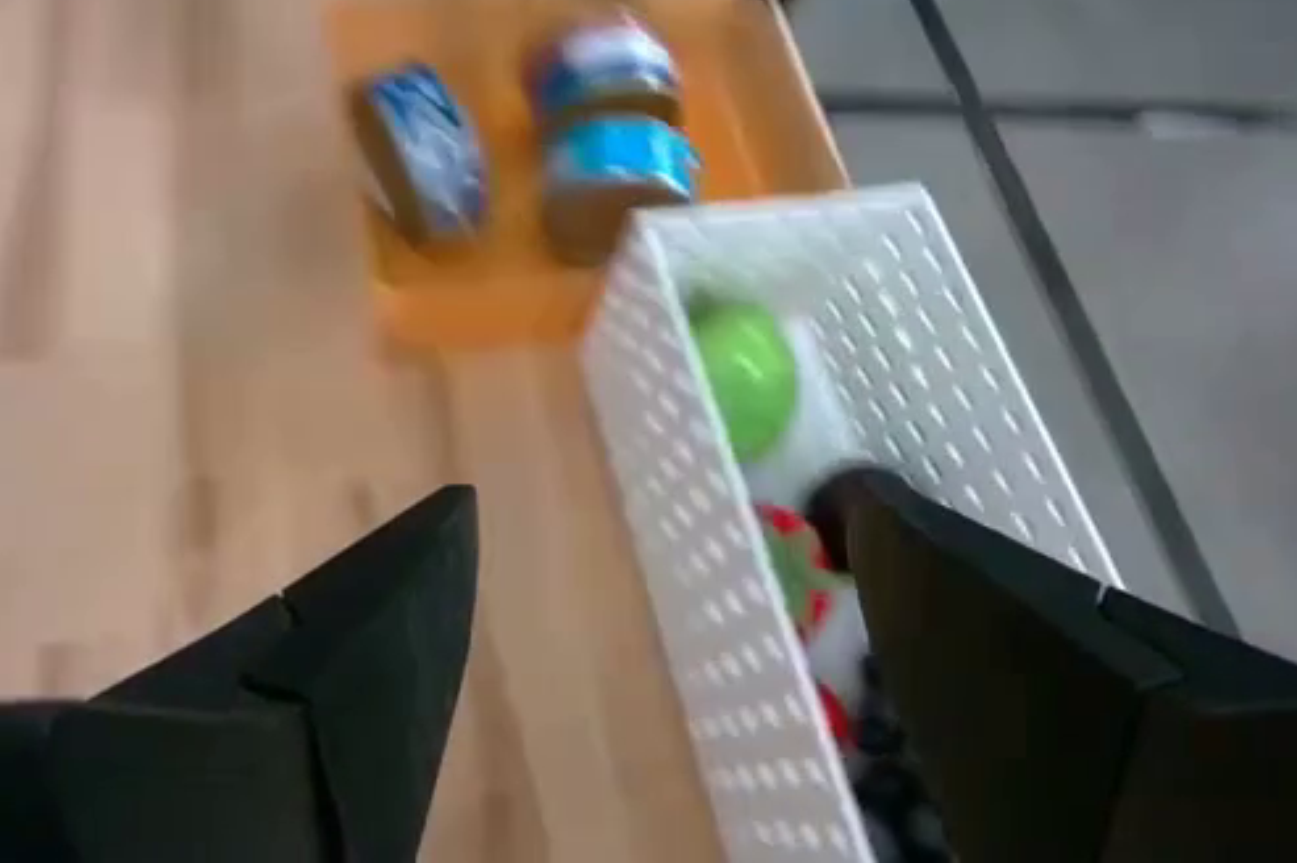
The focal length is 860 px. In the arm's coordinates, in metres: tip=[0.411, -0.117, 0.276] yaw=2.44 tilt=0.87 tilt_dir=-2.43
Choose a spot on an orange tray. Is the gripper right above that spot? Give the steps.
Orange tray: at (495, 295)
Where the gripper would land: (499, 745)
Error right in the image ≈ -0.017 m
Error up in the image ≈ 0.180 m
Image right, in the arm's axes = (cos(yaw), sin(yaw)) = (cos(2.44), sin(2.44)) = (-0.764, 0.645)
Image up, in the arm's axes = (-sin(yaw), cos(yaw)) = (-0.645, -0.764)
Move = error right × image right + error up × image up = -0.017 × (-0.764, 0.645) + 0.180 × (-0.645, -0.764) = (-0.103, -0.148) m
Target = tip + move = (0.411, -0.117) + (-0.103, -0.148) = (0.308, -0.265) m
Distance to move = √((-0.103)² + (-0.148)²) = 0.180 m
Lined up (within 0.02 m)? 0.180 ≥ 0.02, so no
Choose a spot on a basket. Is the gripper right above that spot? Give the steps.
Basket: at (911, 393)
Where the gripper would land: (499, 745)
Error right in the image ≈ 0.182 m
Error up in the image ≈ 0.155 m
Image right, in the arm's axes = (cos(yaw), sin(yaw)) = (cos(2.44), sin(2.44)) = (-0.764, 0.645)
Image up, in the arm's axes = (-sin(yaw), cos(yaw)) = (-0.645, -0.764)
Move = error right × image right + error up × image up = 0.182 × (-0.764, 0.645) + 0.155 × (-0.645, -0.764) = (-0.239, -0.001) m
Target = tip + move = (0.411, -0.117) + (-0.239, -0.001) = (0.172, -0.118) m
Distance to move = √((-0.239)² + (-0.001)²) = 0.239 m
Lined up (within 0.02 m)? 0.239 ≥ 0.02, so no
